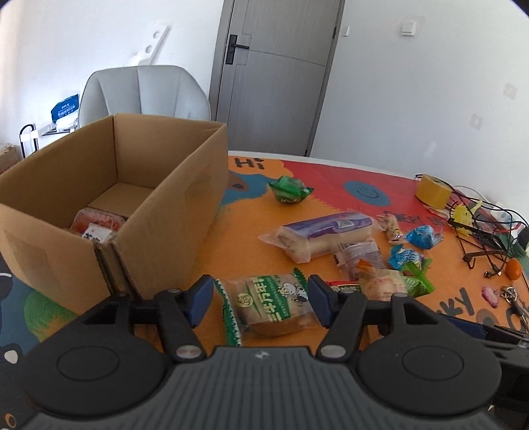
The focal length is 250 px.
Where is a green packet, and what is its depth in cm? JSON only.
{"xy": [291, 190], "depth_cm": 30.0}
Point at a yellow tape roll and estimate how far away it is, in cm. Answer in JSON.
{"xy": [431, 192], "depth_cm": 41.4}
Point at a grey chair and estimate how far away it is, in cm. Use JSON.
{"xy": [145, 93], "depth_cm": 68.1}
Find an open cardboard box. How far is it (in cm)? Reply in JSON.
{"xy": [172, 212], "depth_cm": 13.5}
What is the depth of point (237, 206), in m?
0.299
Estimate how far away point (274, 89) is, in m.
1.615
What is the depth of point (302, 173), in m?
0.421
